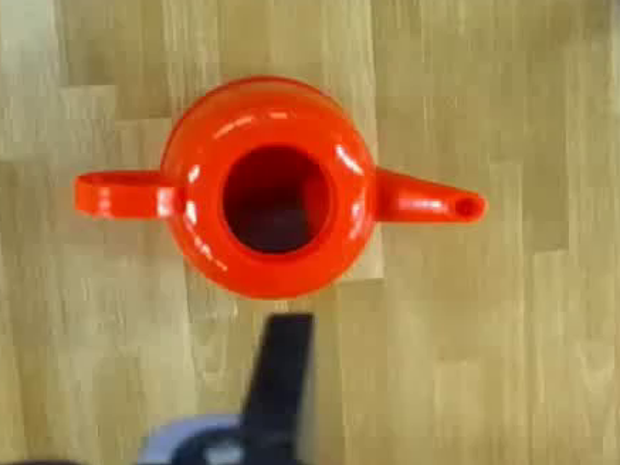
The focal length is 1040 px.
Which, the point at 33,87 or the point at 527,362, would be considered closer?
the point at 33,87

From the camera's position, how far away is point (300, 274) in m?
0.50

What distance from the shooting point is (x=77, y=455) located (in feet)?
1.94

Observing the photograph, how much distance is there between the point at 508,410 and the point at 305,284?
0.598 ft

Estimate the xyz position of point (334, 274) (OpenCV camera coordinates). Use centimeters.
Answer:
(1.2, 2.0, 50.1)

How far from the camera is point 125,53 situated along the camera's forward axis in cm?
55.2

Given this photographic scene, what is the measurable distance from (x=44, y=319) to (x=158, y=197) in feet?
0.43

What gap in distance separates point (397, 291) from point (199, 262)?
0.449 ft

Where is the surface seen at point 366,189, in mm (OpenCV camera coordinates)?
(28, -21, 495)

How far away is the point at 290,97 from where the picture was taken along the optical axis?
494 mm

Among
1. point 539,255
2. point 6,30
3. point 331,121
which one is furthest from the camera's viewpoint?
point 539,255

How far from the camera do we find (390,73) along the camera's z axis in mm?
565

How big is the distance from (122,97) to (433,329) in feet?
0.70

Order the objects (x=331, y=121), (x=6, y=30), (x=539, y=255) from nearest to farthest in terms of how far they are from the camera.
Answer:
(x=331, y=121), (x=6, y=30), (x=539, y=255)

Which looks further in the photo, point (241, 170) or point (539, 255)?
point (539, 255)

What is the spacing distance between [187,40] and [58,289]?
0.15 metres

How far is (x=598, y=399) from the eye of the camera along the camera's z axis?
61.3 cm

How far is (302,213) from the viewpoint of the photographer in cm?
51.8

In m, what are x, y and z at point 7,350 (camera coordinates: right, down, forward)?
(-0.161, 0.064, 0.577)

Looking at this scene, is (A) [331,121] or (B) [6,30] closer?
(A) [331,121]

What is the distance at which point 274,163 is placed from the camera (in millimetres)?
504

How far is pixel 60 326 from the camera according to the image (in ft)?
1.89

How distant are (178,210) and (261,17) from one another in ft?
0.41
